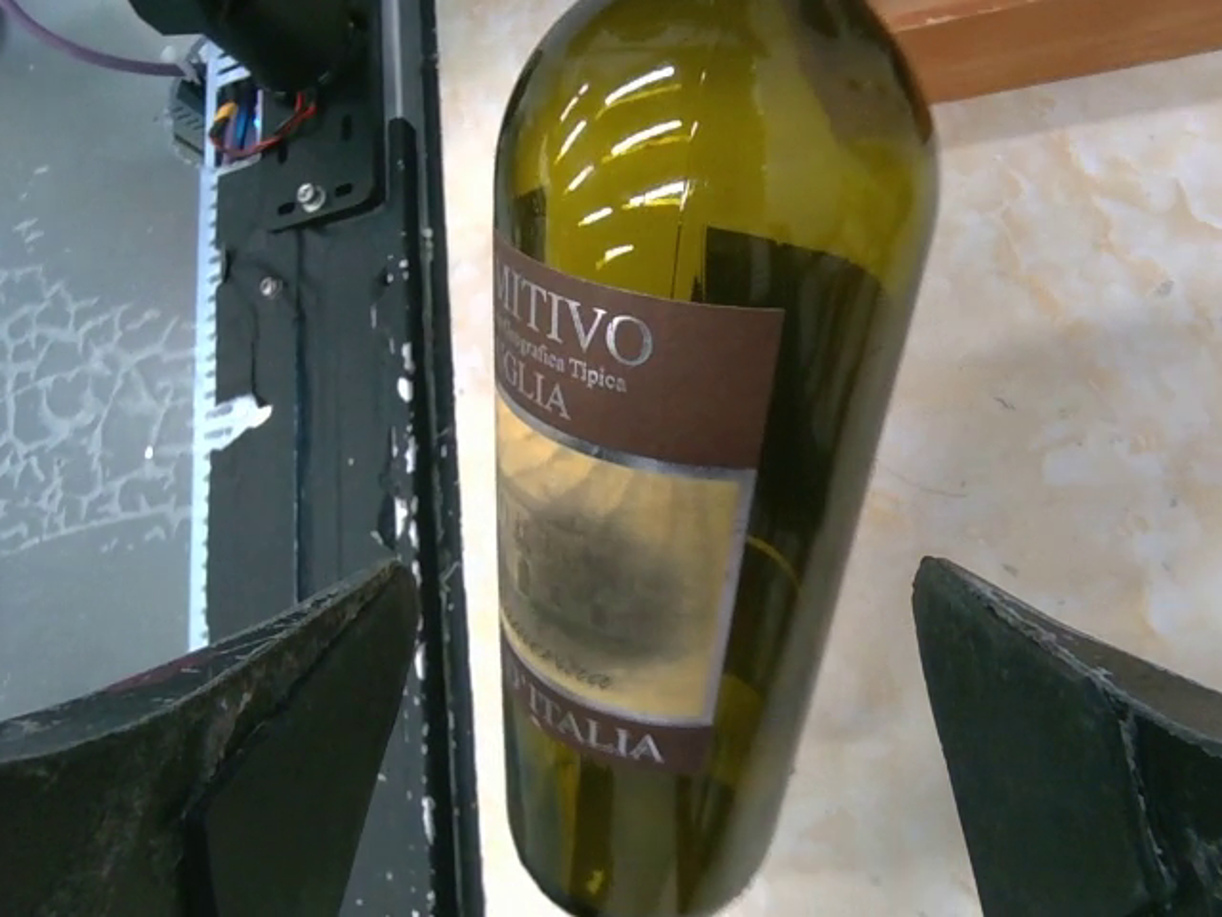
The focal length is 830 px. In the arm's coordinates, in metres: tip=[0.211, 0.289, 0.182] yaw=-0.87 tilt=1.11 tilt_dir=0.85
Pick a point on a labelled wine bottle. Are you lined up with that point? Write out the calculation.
Labelled wine bottle: at (682, 421)
Where the gripper would land if it went straight down: (666, 578)
Error right in the picture ≈ 0.013 m
Error up in the picture ≈ 0.020 m
Picture right, in the arm's axes = (cos(yaw), sin(yaw)) = (cos(-0.87), sin(-0.87)) = (0.645, -0.764)
Picture up, in the arm's axes = (-sin(yaw), cos(yaw)) = (0.764, 0.645)
Move = error right × picture right + error up × picture up = 0.013 × (0.645, -0.764) + 0.020 × (0.764, 0.645) = (0.024, 0.003) m
New position = tip + move = (0.211, 0.289) + (0.024, 0.003) = (0.235, 0.292) m
Length of the move = √(0.024² + 0.003²) = 0.024 m
Lined up (within 0.02 m)? 0.024 ≥ 0.02, so no
